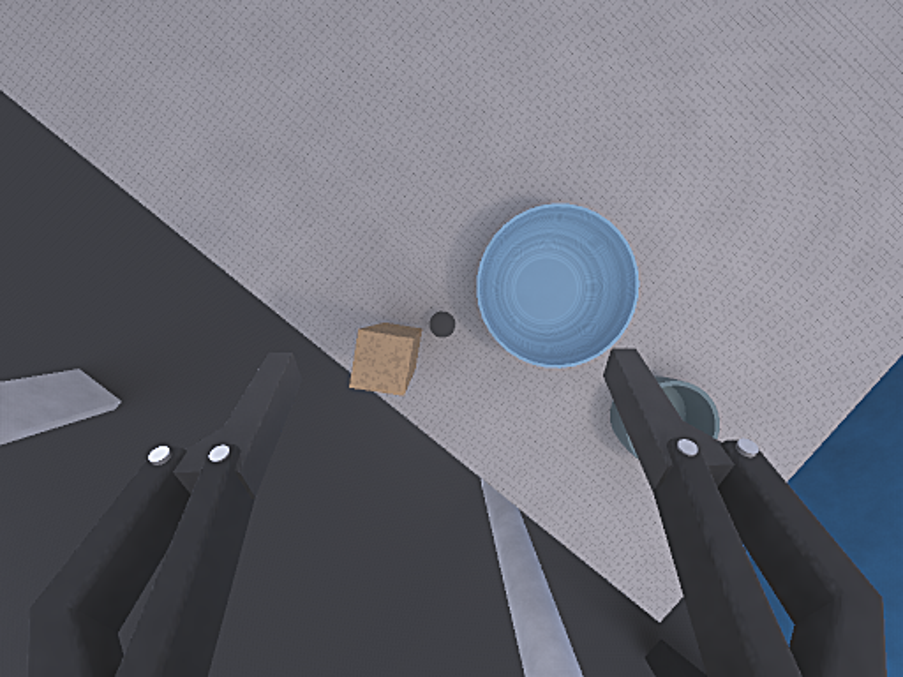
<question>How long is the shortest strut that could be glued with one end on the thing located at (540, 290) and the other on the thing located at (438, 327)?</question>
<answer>3.8 cm</answer>
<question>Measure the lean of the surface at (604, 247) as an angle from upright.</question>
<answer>34 deg</answer>
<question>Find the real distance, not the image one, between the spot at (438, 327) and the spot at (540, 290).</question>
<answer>12.2 cm</answer>
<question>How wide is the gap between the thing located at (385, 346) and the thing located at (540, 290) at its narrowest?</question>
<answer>6.4 cm</answer>
